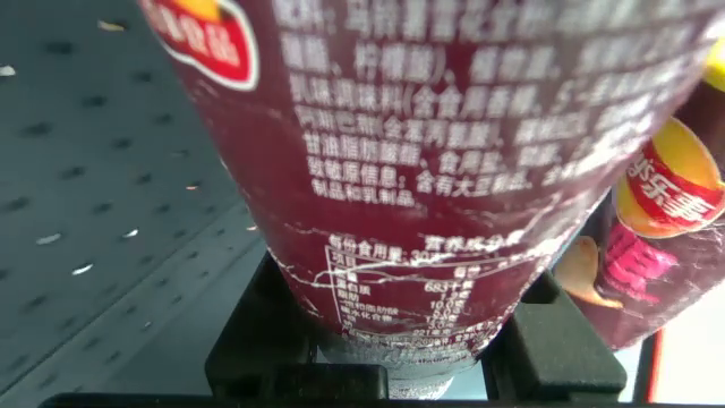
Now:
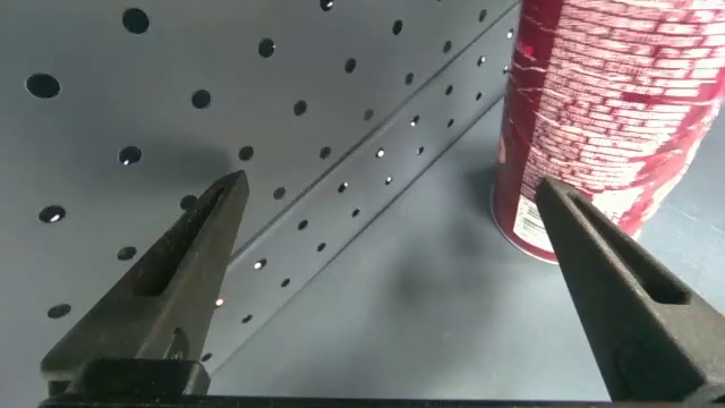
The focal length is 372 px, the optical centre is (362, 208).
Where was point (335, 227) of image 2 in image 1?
[214, 259]
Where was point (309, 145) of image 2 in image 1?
[200, 205]
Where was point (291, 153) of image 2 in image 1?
[189, 209]
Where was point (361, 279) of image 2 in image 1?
[232, 294]
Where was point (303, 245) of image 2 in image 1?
[191, 271]
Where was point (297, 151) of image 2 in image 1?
[192, 208]
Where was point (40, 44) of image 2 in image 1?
[78, 155]
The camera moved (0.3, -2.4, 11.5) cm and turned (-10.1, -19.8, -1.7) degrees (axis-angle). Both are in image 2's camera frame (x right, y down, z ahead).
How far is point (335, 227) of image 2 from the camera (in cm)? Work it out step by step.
In image 1: (214, 259)
Lens distortion: small
With the camera's turn undone = (214, 259) rotated by (10.1, 19.8, 1.7) degrees = (350, 189)
Shift in y = 189 - 227 = -38 px
Pixels from centre = 189 - 208 = -19 px
Depth = (focal length * move down - pixels from centre * move ahead) / shift = (372 * (-2.4) - (-19) * 11.5) / (-38) = (-892.8 - (-218.5)) / (-38) = -674.3 / (-38) = 17.7 cm
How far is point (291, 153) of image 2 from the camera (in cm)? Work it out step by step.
In image 1: (189, 209)
Lens distortion: small
With the camera's turn undone = (189, 209) rotated by (10.1, 19.8, 1.7) degrees = (328, 142)
Shift in x = 328 - 291 = 37 px
Pixels from centre = 328 - 362 = -34 px
Depth = (focal length * move right - pixels from centre * move ahead) / shift = (372 * 0.3 - (-34) * 11.5) / 37 = (111.6 - (-391)) / 37 = 502.6 / 37 = 13.6 cm
